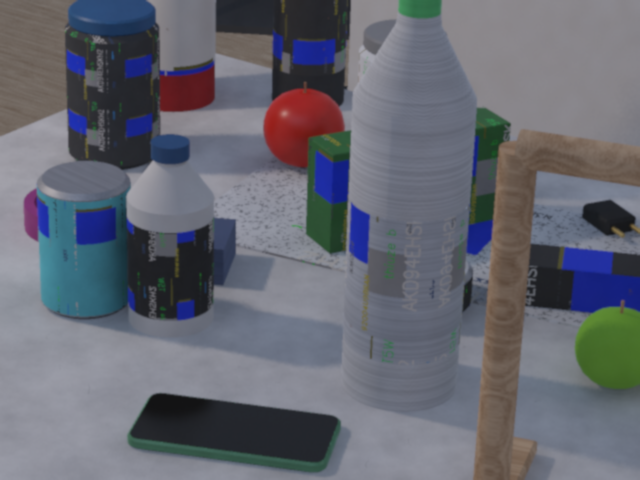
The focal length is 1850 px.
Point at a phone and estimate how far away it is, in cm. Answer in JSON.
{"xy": [235, 432], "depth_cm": 132.0}
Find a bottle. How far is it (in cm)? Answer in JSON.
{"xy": [170, 244], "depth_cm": 142.6}
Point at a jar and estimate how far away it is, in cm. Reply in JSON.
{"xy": [112, 81], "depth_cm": 171.3}
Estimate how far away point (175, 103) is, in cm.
189.3
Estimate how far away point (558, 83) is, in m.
2.174
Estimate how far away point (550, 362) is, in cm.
144.4
